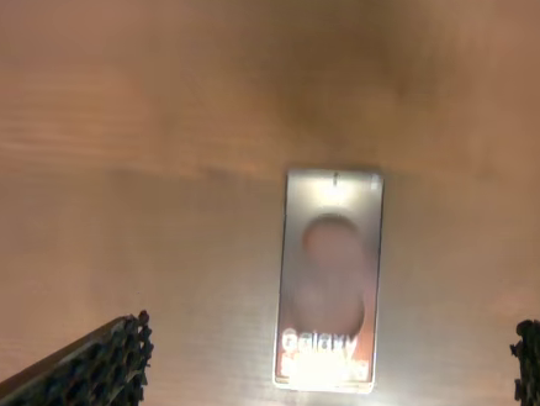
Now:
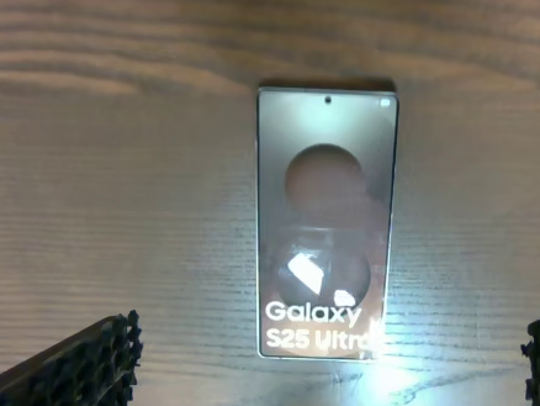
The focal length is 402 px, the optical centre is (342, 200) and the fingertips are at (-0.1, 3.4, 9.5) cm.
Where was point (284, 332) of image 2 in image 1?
[295, 360]
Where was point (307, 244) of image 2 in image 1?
[317, 287]
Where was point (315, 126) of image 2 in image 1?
[325, 198]
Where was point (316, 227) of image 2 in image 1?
[324, 275]
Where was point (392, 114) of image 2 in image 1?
[380, 190]
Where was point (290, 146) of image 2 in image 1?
[307, 213]
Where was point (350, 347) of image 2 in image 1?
[348, 376]
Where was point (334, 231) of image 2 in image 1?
[337, 277]
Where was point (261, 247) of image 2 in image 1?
[282, 289]
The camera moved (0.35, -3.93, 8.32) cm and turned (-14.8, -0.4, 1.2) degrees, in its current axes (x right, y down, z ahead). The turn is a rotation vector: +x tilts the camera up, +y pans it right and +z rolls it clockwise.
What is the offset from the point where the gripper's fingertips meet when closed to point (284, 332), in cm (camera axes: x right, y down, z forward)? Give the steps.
Same point in image 1: (295, 360)
Lens distortion: small
Corrected for the turn = (295, 360) rotated by (14.8, 0.4, -1.2) degrees = (303, 249)
Parallax in y = 249 - 332 = -83 px
Pixels from centre = 249 - 200 = 49 px
Depth = (focal length * move down - pixels from centre * move ahead) / parallax = (402 * (-3.93) - 49 * 8.32) / (-83) = (-1579.86 - 407.68) / (-83) = -1987.54 / (-83) = 23.9 cm
Right of the camera = (x - centre x) * depth / focal length = (284 - 342) * 23.9 / 402 = -3.4 cm
Down from the camera = (y - centre y) * depth / focal length = (332 - 200) * 23.9 / 402 = 7.8 cm
Offset = (right, down, depth) - fingertips = (-3.4, 7.8, 23.9) - (-0.1, 3.4, 9.5) = (-3.3, 4.4, 14.4) cm
Would closing now pinch that exact spot? no
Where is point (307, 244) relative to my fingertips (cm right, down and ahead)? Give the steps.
Same point in image 1: (317, 287)
Lens distortion: small
Corrected for the turn = (317, 287) rotated by (14.8, 0.4, -1.2) degrees = (321, 182)
Parallax in y = 182 - 244 = -62 px
Pixels from centre = 182 - 200 = -18 px
Depth = (focal length * move down - pixels from centre * move ahead) / parallax = (402 * (-3.93) - (-18) * 8.32) / (-62) = (-1579.86 - (-149.76)) / (-62) = -1430.1 / (-62) = 23.1 cm
Right of the camera = (x - centre x) * depth / focal length = (307 - 342) * 23.1 / 402 = -2.0 cm
Down from the camera = (y - centre y) * depth / focal length = (244 - 200) * 23.1 / 402 = 2.5 cm
Offset = (right, down, depth) - fingertips = (-2.0, 2.5, 23.1) - (-0.1, 3.4, 9.5) = (-1.9, -0.9, 13.6) cm
Would closing now pinch that exact spot? no
